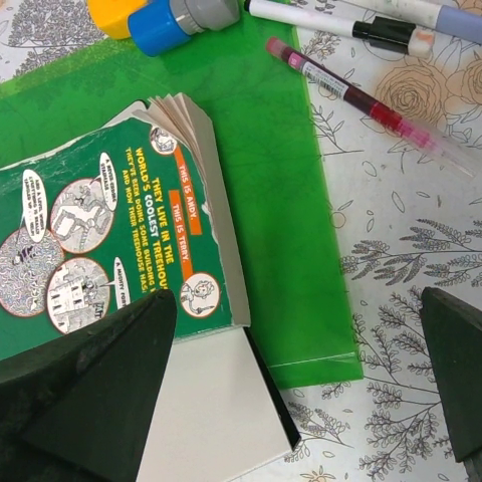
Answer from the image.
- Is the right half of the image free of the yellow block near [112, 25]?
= yes
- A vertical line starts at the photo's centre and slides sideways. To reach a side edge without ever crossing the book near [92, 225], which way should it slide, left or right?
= right
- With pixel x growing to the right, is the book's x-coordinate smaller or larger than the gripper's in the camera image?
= smaller
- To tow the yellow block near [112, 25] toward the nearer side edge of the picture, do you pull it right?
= no
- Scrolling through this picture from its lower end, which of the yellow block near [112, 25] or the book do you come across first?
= the book
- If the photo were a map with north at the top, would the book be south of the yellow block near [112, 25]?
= yes
